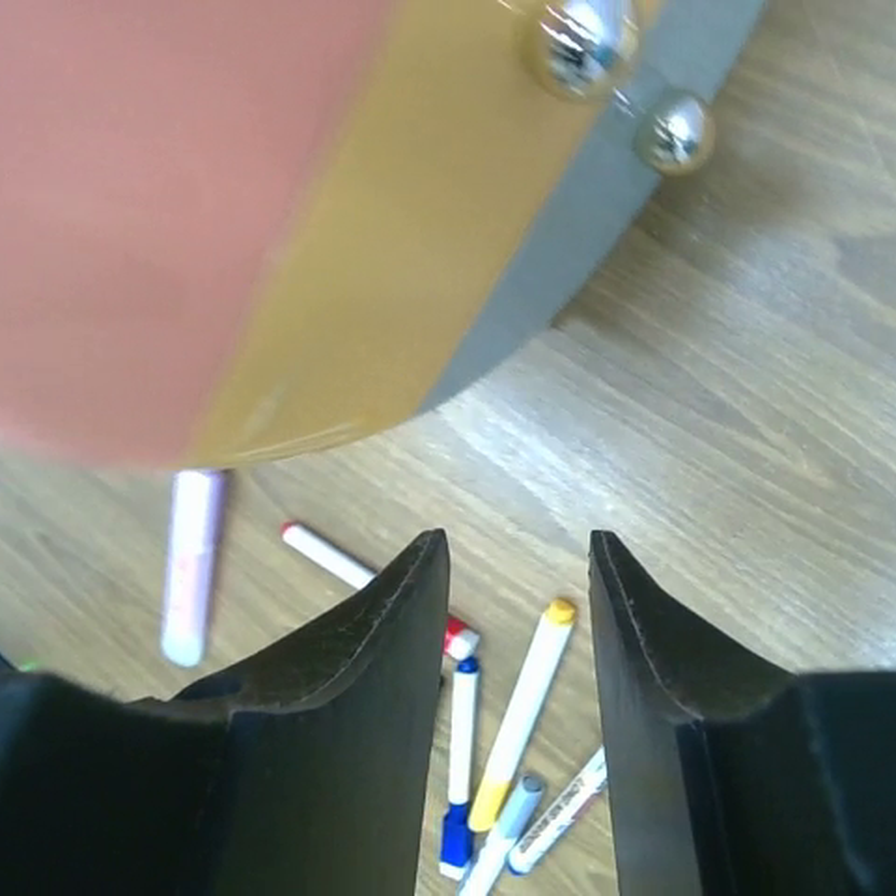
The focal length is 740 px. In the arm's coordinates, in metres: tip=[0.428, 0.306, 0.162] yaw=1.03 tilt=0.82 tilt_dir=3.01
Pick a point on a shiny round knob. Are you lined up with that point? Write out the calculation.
Shiny round knob: at (676, 135)
Where the gripper would land if it went straight down: (680, 453)
Error right in the picture ≈ 0.012 m
Error up in the picture ≈ 0.101 m
Picture right, in the arm's axes = (cos(yaw), sin(yaw)) = (cos(1.03), sin(1.03)) = (0.515, 0.857)
Picture up, in the arm's axes = (-sin(yaw), cos(yaw)) = (-0.857, 0.515)
Move = error right * picture right + error up * picture up = 0.012 * (0.515, 0.857) + 0.101 * (-0.857, 0.515) = (-0.080, 0.062) m
New position = tip + move = (0.428, 0.306) + (-0.080, 0.062) = (0.348, 0.368) m
Length of the move = sqrt((-0.080)^2 + 0.062^2) = 0.101 m
Lined up (within 0.02 m)? 0.101 >= 0.02, so no
